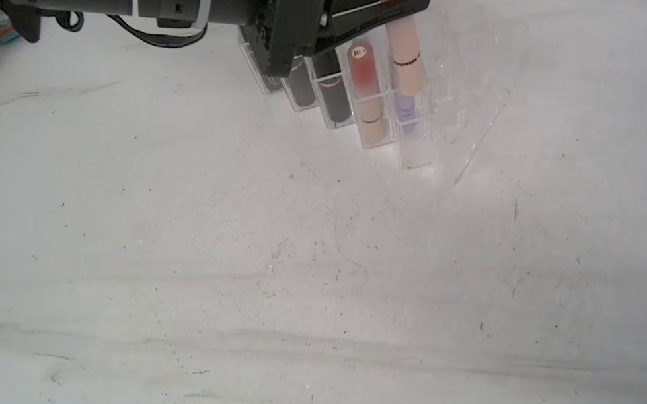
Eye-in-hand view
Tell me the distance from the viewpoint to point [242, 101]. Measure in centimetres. roughly 43.9 cm
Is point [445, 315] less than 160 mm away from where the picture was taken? no
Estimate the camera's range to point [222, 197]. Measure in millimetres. roughly 397 mm
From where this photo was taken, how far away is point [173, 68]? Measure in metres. roughly 0.479 m
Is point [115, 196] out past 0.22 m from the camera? yes
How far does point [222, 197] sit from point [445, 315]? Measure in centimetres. roughly 21.0 cm
